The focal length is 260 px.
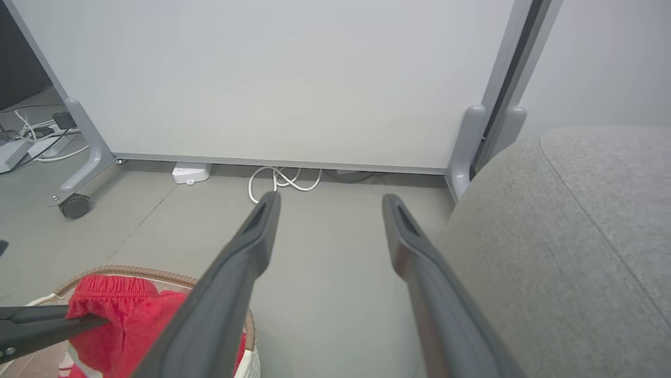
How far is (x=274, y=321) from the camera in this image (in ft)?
1.46

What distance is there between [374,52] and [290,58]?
6.37 inches

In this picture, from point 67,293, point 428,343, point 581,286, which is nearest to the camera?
point 428,343

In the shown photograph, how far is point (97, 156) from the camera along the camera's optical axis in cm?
69.5

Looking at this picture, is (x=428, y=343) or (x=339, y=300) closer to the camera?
(x=428, y=343)

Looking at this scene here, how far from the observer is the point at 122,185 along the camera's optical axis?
735 millimetres

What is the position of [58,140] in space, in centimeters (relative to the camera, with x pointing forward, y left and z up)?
(91.6, 104.2, 17.2)

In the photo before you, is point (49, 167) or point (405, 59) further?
point (49, 167)

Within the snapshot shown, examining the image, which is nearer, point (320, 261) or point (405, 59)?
point (405, 59)

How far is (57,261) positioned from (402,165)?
82.6 centimetres

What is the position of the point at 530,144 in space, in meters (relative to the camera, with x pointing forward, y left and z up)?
(0.254, -0.200, 0.042)

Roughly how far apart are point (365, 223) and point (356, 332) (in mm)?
245

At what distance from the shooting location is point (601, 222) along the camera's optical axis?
0.16 m

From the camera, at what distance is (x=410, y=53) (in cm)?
47.1

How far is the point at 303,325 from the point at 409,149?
1.427 ft

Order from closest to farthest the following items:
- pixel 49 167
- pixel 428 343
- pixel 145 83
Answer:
pixel 428 343
pixel 145 83
pixel 49 167

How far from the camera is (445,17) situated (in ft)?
1.40

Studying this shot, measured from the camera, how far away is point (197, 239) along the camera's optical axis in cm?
58.5

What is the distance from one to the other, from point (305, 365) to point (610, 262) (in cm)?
40.2

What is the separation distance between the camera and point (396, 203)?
9.5 centimetres

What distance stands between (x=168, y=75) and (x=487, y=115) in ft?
2.28

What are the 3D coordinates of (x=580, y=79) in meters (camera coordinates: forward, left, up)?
(0.459, -0.464, 0.202)

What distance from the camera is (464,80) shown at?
1.610 feet
